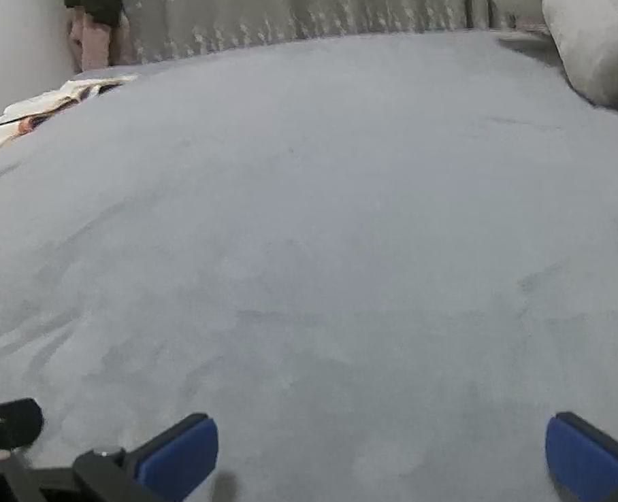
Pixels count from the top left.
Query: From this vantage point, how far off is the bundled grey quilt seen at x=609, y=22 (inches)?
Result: 17.9 inches.
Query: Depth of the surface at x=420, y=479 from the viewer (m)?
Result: 0.141 meters.
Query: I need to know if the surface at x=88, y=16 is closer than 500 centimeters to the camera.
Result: Yes.
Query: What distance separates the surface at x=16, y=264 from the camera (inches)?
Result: 13.3 inches.
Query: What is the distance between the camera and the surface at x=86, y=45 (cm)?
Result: 219.9 centimeters.
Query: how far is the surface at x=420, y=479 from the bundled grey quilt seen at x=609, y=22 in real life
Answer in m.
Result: 0.544 meters.
